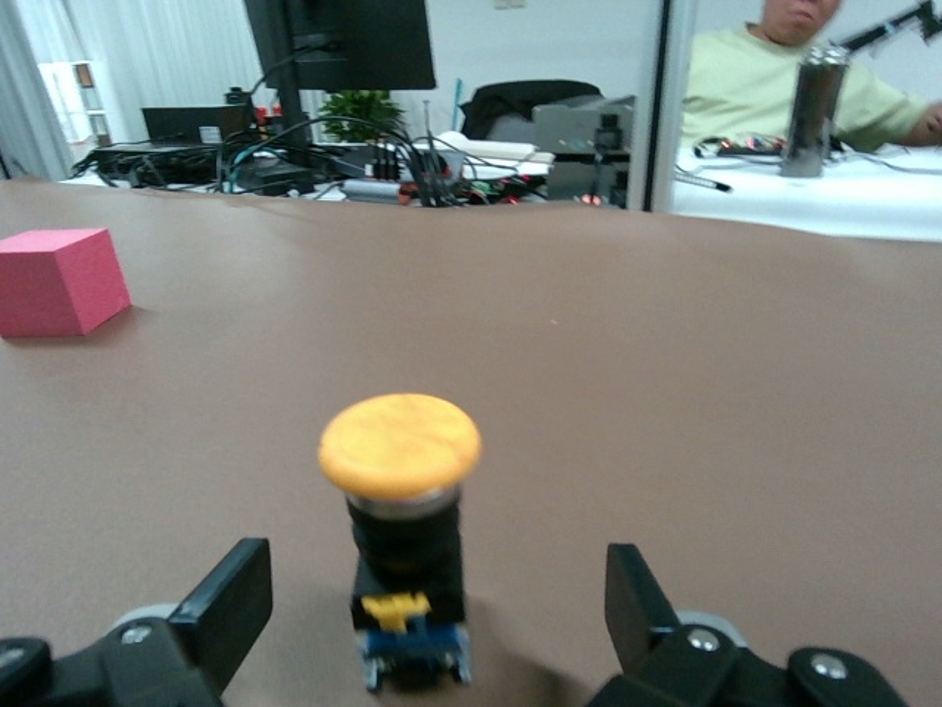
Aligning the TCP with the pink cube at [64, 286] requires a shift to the left.
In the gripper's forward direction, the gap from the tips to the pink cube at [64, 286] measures 21.1 cm.
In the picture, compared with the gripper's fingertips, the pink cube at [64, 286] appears higher.
